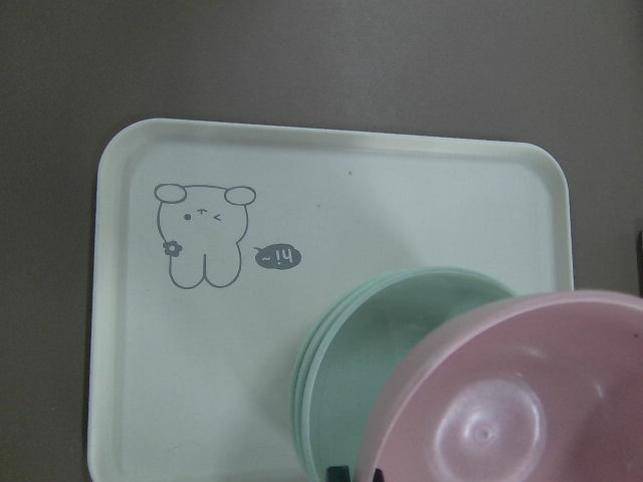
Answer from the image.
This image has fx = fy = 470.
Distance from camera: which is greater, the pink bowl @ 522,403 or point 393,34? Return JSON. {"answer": "point 393,34"}
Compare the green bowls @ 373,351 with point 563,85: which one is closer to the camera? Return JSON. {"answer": "green bowls @ 373,351"}
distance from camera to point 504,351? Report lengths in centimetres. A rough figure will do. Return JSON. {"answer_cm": 19}
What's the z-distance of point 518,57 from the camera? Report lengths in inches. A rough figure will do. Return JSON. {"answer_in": 14}
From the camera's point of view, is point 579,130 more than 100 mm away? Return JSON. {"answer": true}
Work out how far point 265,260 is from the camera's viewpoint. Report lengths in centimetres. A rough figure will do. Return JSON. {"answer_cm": 29}
